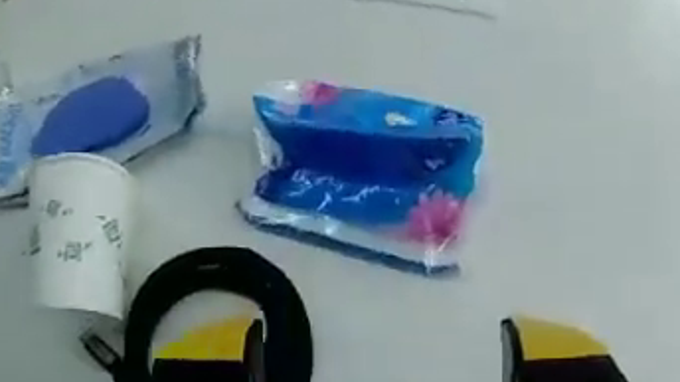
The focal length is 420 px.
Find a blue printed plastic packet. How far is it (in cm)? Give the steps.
Pixel: (366, 177)
Endpoints: (260, 148), (470, 197)
Size in the image = sqrt((470 - 260)^2 + (197 - 148)^2) = 216 px
True size ≈ 11.9 cm
Depth = focal length * true size / size in the image = 420 * 11.9 / 216 = 23.1 cm
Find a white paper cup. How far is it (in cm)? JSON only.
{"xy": [82, 192], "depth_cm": 17.3}
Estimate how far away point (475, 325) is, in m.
0.191
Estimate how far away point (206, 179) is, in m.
0.247
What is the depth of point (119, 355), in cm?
16.9
